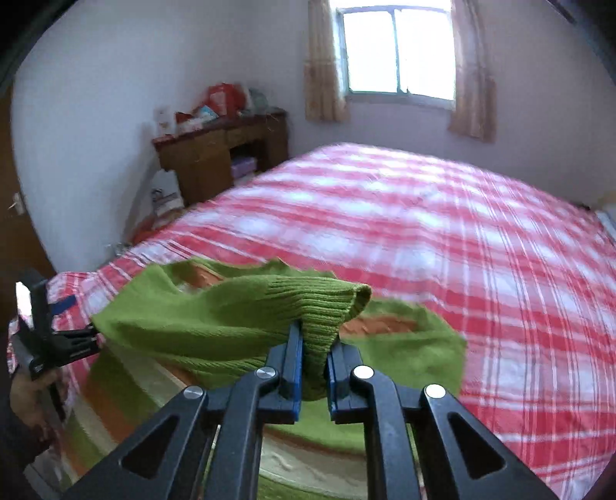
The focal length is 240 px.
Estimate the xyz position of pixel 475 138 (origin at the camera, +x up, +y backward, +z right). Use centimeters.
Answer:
(97.7, -129.7, 127.9)

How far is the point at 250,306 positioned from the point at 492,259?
16.68 inches

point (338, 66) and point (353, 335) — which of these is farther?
point (338, 66)

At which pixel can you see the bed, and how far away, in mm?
[443, 239], 398 mm

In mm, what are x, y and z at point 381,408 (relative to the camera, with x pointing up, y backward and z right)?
(-41, -55, 20)

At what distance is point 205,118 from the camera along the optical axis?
1443 mm

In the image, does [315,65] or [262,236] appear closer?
[262,236]

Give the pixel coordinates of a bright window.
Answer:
[397,46]

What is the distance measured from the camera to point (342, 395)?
68mm

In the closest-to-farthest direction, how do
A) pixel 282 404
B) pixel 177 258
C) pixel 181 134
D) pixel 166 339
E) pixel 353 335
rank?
pixel 282 404
pixel 166 339
pixel 353 335
pixel 177 258
pixel 181 134

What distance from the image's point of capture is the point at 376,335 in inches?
9.71

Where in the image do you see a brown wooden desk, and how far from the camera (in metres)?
(223,154), 1.536 metres

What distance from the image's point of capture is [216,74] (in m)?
1.61

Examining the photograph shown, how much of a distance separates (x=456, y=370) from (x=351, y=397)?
189mm

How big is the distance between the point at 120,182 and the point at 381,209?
1.87 m

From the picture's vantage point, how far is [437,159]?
3.076 feet

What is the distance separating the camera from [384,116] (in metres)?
1.60

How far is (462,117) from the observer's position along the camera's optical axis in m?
1.22

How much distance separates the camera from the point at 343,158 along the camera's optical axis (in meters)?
0.91

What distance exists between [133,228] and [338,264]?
6.239ft
